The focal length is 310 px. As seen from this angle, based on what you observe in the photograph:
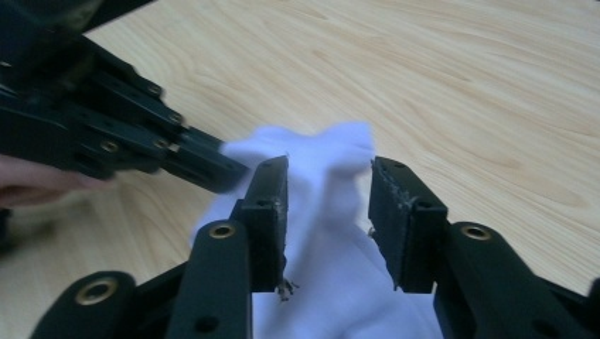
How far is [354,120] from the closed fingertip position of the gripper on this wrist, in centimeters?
16.1

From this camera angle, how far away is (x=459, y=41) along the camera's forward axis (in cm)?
30.6

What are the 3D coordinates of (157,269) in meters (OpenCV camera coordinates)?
(-0.095, 0.067, 0.205)

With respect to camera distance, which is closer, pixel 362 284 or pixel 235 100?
pixel 362 284

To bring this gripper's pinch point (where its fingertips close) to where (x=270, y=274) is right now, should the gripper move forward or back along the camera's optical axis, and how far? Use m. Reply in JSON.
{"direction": "back", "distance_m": 0.035}

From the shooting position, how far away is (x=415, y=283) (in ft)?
0.251

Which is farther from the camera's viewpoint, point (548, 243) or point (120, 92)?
point (548, 243)

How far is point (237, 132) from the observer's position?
0.269 m

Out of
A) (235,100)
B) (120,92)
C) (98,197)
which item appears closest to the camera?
(120,92)

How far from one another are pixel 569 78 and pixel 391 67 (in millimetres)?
149

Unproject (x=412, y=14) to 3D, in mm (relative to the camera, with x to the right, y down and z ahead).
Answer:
(127, -173, 343)

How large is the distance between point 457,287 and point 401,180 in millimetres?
31

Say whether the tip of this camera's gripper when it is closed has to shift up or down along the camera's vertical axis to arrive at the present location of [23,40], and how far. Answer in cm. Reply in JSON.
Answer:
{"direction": "up", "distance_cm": 5.8}

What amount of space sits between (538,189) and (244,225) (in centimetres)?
22.1

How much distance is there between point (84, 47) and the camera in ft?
0.524

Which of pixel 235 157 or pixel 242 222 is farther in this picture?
pixel 235 157

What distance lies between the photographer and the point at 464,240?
66 mm

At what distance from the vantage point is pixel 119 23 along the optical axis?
0.409 meters

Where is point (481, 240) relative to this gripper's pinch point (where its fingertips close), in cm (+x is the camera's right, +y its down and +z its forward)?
(3.0, 0.9, -4.7)

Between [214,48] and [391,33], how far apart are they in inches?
7.71

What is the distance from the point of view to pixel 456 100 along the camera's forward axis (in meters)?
0.261

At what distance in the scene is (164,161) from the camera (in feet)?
0.505

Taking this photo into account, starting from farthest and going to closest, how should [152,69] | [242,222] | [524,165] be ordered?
[152,69], [524,165], [242,222]

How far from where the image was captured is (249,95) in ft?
0.967

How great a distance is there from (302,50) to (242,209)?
11.35 inches

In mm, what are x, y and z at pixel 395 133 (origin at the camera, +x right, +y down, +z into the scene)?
(77, -29, 248)

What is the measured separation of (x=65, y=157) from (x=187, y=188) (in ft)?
0.329
